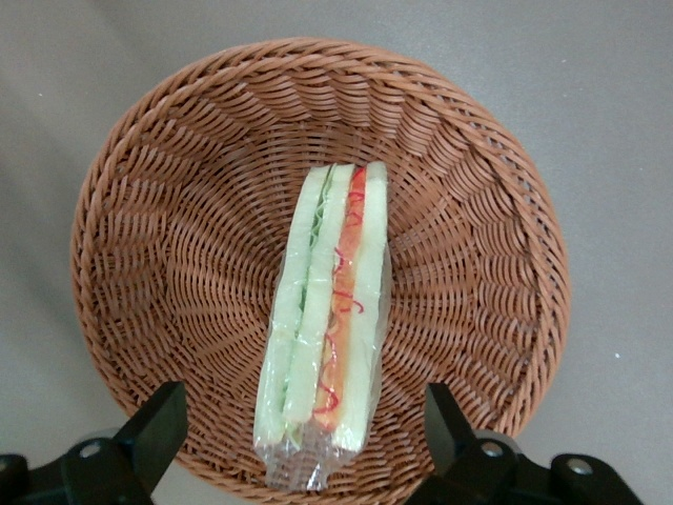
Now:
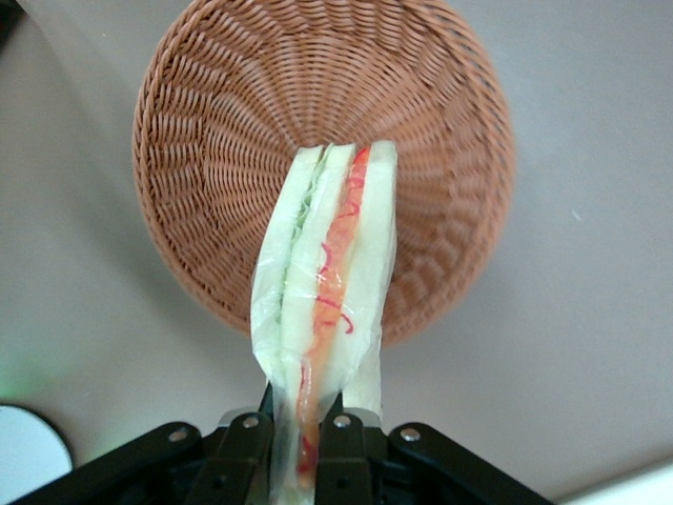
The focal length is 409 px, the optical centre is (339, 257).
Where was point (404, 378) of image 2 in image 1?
out of view
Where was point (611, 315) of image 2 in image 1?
[648, 463]
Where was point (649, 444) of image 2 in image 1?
out of view
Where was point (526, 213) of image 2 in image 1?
hidden
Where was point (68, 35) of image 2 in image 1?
out of view
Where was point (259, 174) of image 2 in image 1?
[238, 285]
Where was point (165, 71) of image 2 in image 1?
[119, 164]
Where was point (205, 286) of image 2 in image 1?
hidden
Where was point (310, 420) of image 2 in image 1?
moved
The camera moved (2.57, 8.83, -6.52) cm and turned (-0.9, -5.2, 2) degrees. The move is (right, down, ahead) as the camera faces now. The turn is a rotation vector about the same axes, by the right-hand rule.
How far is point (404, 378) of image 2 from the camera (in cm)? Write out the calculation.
In image 1: out of view, so can't triangulate
Estimated depth ≈ 39.6 cm
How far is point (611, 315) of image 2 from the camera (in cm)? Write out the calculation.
In image 1: (648, 463)
Lens distortion: small
Without the rotation = (648, 463) rotated by (0.9, 5.2, -2) degrees = (716, 458)
Parallax in y = 458 - 315 = 143 px
Pixels from centre = 458 - 257 = 201 px
Depth = (focal length · move down - pixels from centre · move ahead) / parallax = (409 · 8.83 - 201 · (-6.52)) / 143 = (3611.47 - (-1310.52)) / 143 = 4921.99 / 143 = 34.4 cm
